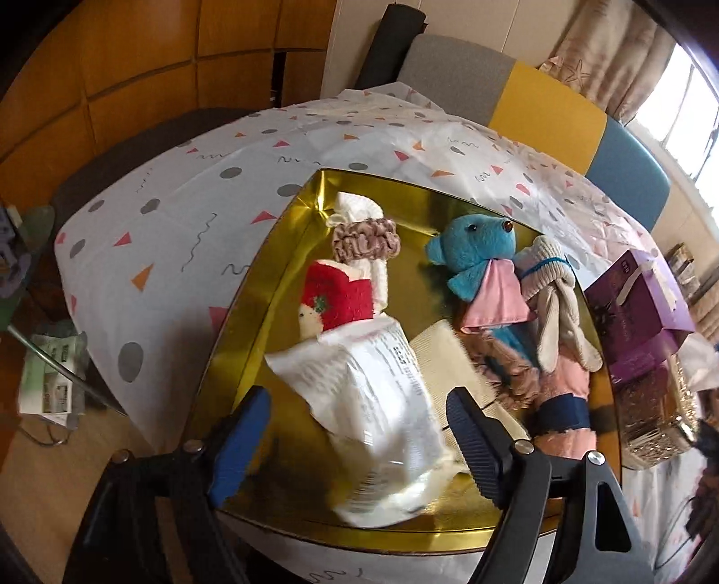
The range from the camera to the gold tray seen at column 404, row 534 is 12.1 cm.
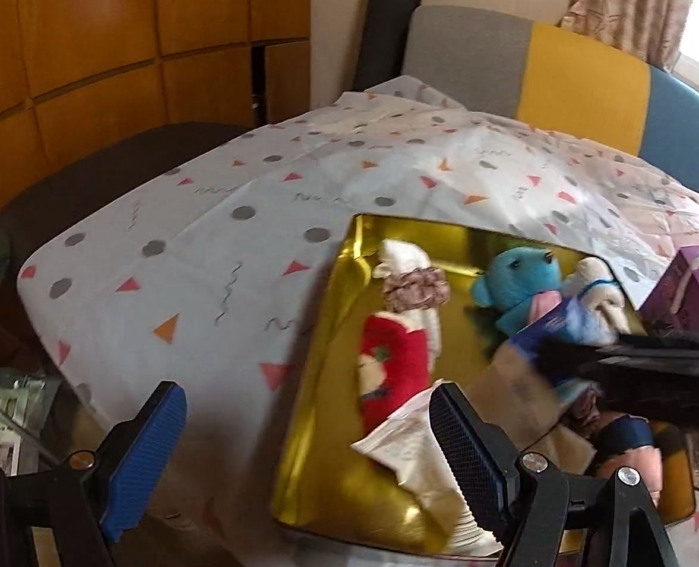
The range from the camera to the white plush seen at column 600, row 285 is 24.3 cm.
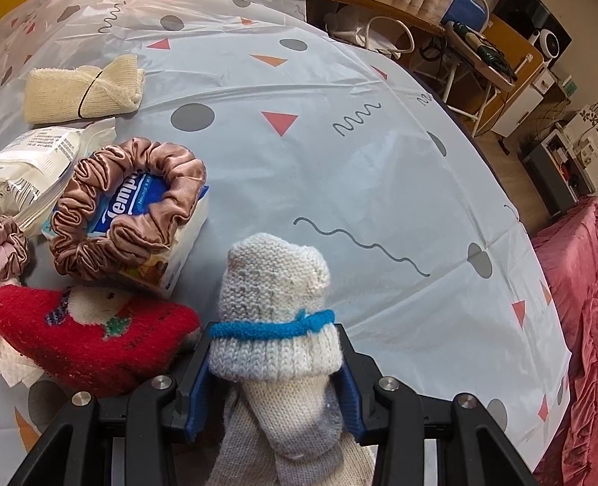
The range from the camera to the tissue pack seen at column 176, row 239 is 10.5 cm.
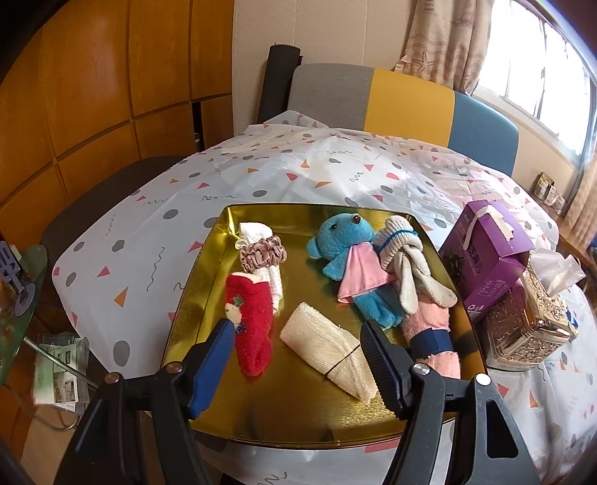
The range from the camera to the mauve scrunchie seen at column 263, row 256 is 25.0 cm.
